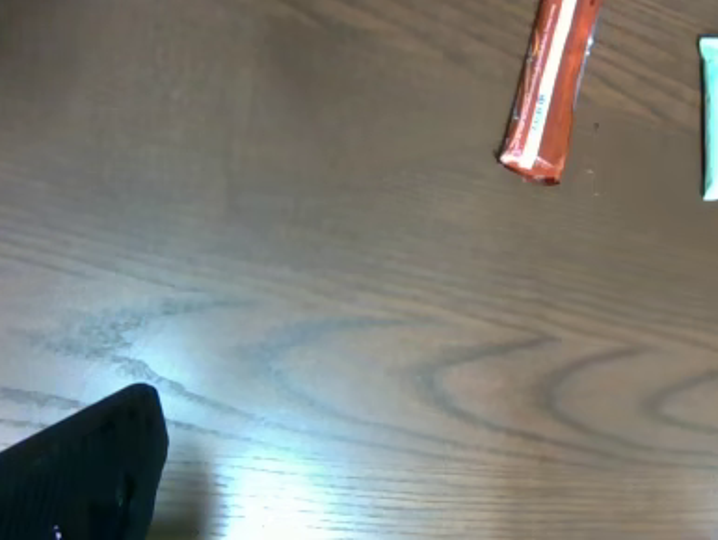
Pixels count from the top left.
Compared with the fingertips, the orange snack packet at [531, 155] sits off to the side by 0.060 meters right.
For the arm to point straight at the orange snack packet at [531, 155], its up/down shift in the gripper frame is 0.088 meters down.
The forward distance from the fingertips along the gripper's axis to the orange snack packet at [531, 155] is 0.341 meters.
